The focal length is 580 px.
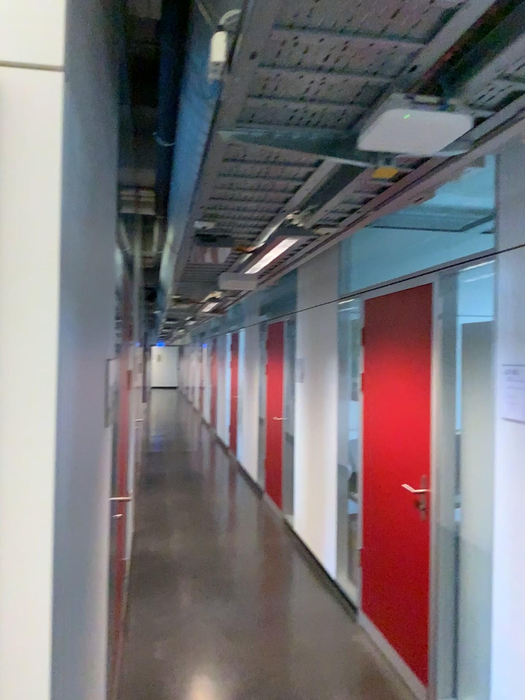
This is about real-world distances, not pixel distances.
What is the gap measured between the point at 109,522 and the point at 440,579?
5.36 ft

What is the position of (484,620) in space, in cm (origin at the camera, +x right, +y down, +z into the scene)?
(94, 117, 245)

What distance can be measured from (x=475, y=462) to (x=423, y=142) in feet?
5.41

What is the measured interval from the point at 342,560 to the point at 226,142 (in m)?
3.30

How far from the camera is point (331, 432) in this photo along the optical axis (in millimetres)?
4383

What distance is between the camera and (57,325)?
3.00 feet

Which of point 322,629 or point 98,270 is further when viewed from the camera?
point 322,629

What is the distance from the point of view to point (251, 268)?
3566 mm

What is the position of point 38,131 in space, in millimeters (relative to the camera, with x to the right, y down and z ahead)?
(-340, -322, 885)

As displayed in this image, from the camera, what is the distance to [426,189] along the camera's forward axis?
209cm

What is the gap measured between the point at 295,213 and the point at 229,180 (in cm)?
48

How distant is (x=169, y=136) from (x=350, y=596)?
312 cm

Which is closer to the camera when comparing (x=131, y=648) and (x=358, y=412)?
(x=131, y=648)

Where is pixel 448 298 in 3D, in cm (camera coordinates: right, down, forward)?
(90, -21, 280)

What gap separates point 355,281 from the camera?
430 centimetres

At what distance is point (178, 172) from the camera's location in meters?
2.78

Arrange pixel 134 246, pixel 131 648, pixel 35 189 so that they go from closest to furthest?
pixel 35 189 < pixel 131 648 < pixel 134 246

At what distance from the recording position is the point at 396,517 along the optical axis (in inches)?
126

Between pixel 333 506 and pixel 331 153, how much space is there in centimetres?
317

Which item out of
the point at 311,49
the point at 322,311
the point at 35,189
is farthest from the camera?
the point at 322,311

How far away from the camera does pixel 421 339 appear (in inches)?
117

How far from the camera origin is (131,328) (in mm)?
3760

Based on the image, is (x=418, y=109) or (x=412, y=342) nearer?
(x=418, y=109)
